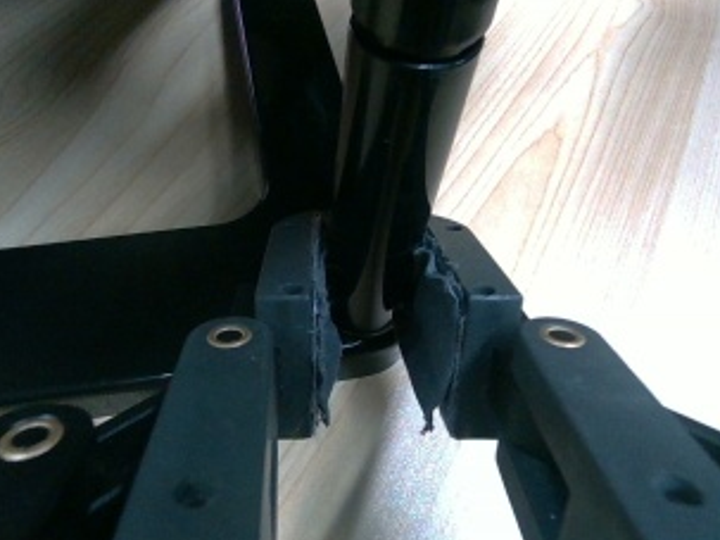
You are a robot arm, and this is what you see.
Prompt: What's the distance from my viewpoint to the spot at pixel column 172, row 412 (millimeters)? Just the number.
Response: 58

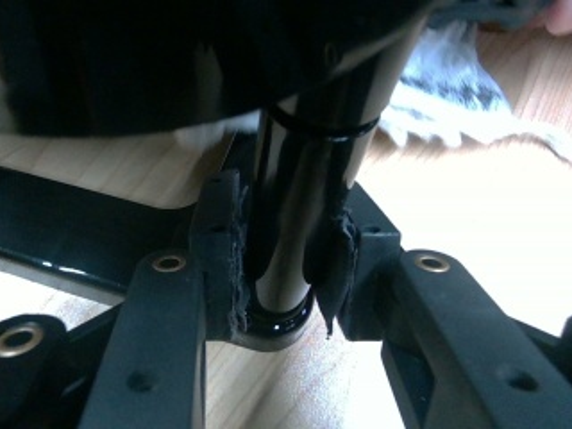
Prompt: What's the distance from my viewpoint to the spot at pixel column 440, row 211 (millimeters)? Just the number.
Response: 144

